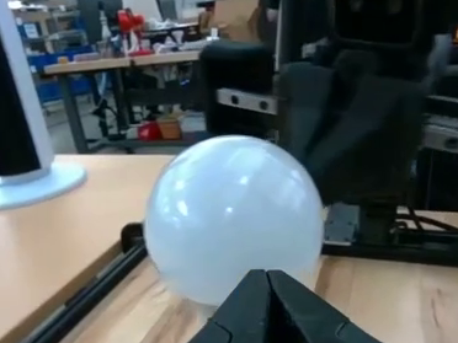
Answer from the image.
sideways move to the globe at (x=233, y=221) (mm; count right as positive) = -9
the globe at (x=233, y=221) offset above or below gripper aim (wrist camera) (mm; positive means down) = -14
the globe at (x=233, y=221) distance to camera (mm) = 118
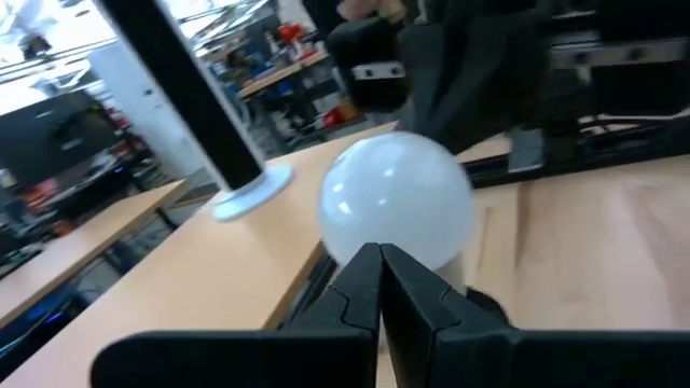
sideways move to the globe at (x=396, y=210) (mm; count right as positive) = 6
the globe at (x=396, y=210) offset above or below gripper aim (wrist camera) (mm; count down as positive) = -11
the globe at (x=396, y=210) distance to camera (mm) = 117
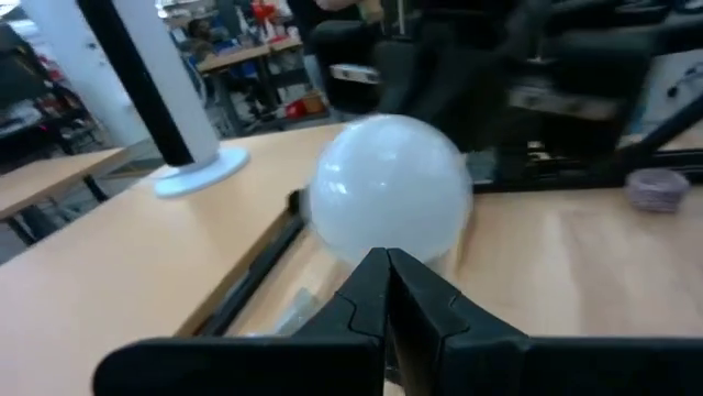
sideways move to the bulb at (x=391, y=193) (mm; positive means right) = 2
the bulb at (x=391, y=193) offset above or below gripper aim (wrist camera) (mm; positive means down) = -18
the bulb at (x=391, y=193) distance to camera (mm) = 118
